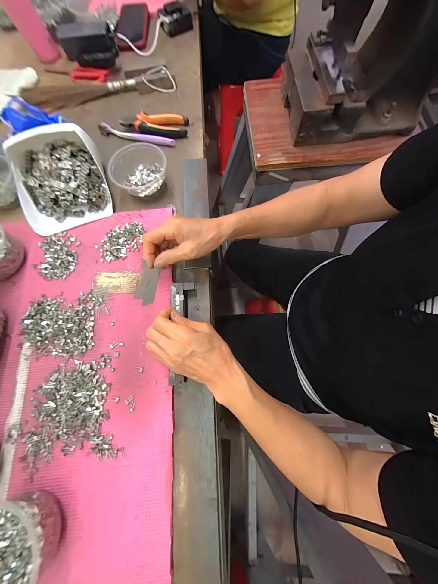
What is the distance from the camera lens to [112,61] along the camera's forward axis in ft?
1.654

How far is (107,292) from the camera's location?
359 millimetres

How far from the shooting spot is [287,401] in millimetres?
500

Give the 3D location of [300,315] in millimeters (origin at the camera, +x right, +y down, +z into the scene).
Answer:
(176, 47, 443)

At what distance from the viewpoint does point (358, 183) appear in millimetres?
283

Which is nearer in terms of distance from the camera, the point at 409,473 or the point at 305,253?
the point at 409,473

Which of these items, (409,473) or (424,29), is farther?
(424,29)

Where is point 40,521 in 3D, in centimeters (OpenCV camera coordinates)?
(-19.9, 25.5, 25.4)

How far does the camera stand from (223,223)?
29.8 cm

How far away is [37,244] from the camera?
1.271 ft

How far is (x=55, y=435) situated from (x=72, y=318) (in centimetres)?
16.3

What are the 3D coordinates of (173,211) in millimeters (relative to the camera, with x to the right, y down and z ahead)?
(-88, -162, 400)

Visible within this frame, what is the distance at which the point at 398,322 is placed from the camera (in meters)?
0.205

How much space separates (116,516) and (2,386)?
249mm

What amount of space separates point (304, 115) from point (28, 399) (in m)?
0.701

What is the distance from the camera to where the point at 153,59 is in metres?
0.506

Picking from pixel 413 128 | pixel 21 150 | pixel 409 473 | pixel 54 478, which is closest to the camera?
pixel 409 473

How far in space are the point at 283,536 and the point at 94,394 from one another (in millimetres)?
1006

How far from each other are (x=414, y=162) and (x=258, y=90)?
51.7cm

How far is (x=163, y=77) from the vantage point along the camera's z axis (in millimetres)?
472

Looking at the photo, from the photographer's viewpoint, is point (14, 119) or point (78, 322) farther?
point (14, 119)

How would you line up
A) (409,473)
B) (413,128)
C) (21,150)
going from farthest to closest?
(413,128) → (21,150) → (409,473)
